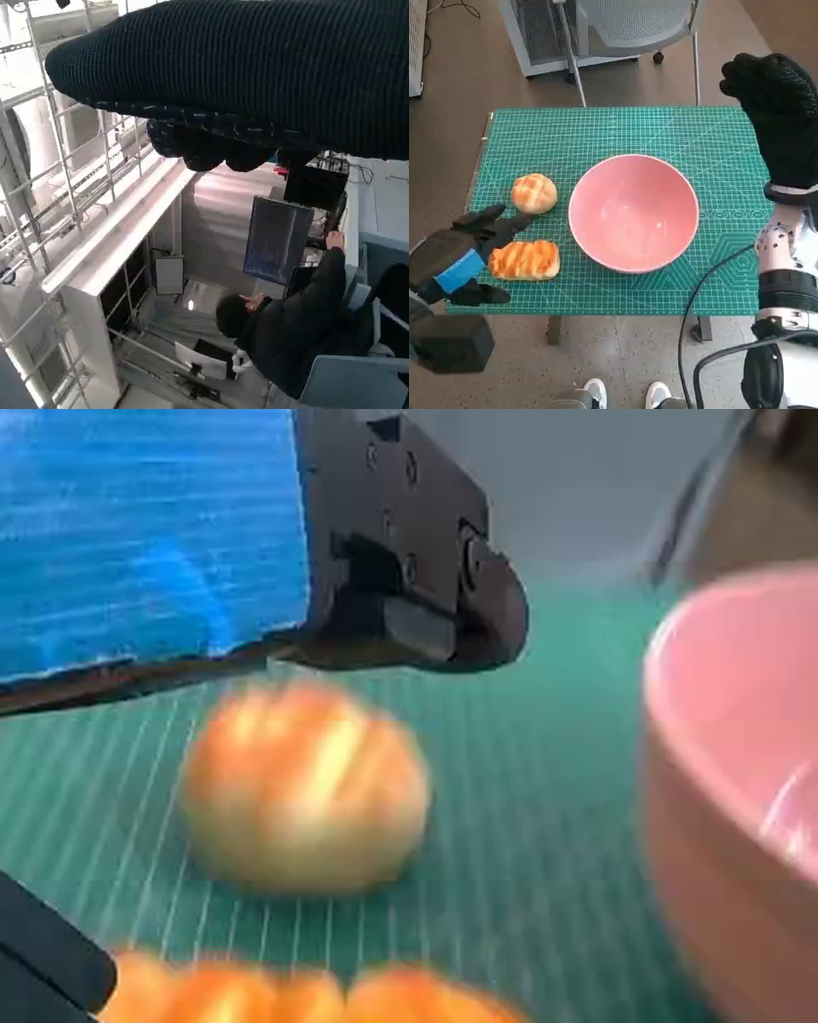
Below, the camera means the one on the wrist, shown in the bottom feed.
Would you say the surface at (498,460) or the round bun @ (306,784) is farther from the camera?
the surface at (498,460)
Range to the surface at (522,499)?
109.0 cm
Tell me how much more distant the surface at (358,677) is than the surface at (343,929).
13.4 cm
How far is the surface at (315,869) from me, looking through this camera?
29.0 cm
What's the distance to the surface at (323,784) from the camera position?
28.7 cm
please estimate depth for the surface at (757,789)
31.6 cm
I'm wondering how far the round bun @ (306,784) is from the surface at (358,677).
14.3 cm
What's the distance between the surface at (315,869) and the surface at (498,460)?
83.0 cm
